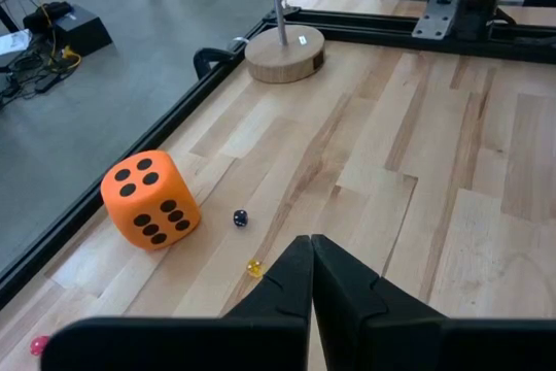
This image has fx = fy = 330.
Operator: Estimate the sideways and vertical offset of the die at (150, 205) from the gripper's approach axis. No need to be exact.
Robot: left: 14 centimeters; down: 7 centimeters
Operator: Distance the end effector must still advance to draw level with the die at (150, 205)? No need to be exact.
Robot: 21 centimeters
